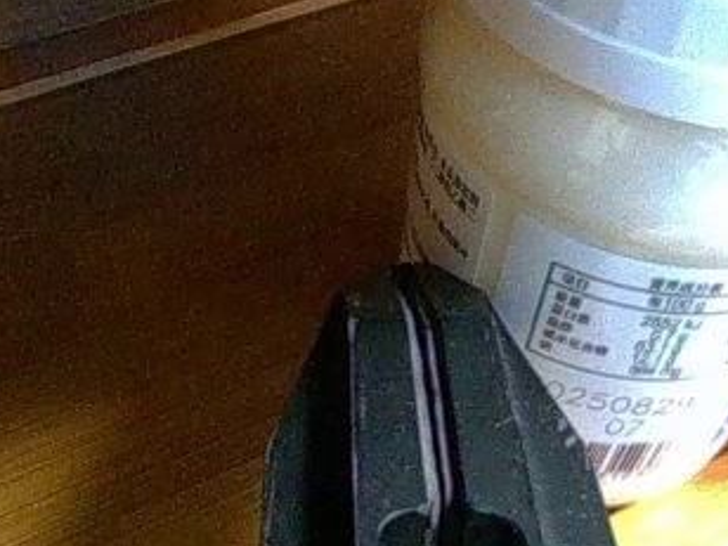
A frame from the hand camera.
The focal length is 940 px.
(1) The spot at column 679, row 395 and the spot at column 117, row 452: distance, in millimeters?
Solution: About 87 mm
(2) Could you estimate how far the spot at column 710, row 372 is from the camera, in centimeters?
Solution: About 10.7 cm
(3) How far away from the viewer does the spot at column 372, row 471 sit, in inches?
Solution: About 2.9 in
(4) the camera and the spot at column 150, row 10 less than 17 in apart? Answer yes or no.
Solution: Yes
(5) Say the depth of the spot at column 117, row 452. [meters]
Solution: About 0.148 m
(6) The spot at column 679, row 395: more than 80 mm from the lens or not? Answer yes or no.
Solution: Yes
